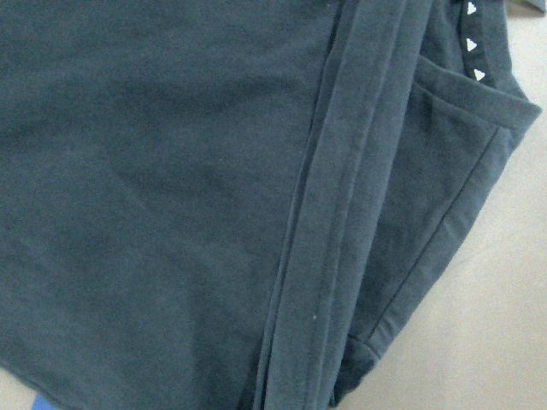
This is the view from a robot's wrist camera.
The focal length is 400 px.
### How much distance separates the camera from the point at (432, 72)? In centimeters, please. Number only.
19.8

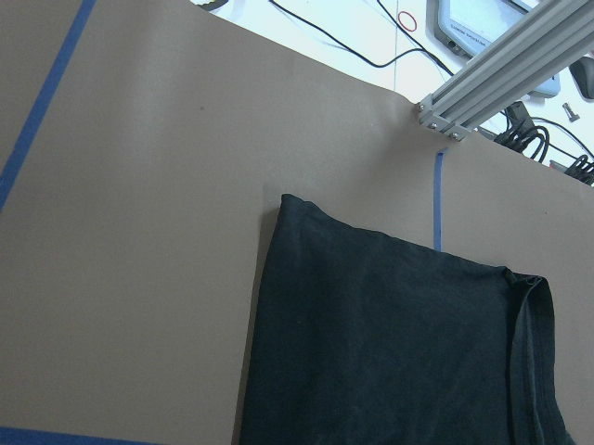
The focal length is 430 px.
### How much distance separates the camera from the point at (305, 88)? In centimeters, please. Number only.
46.7

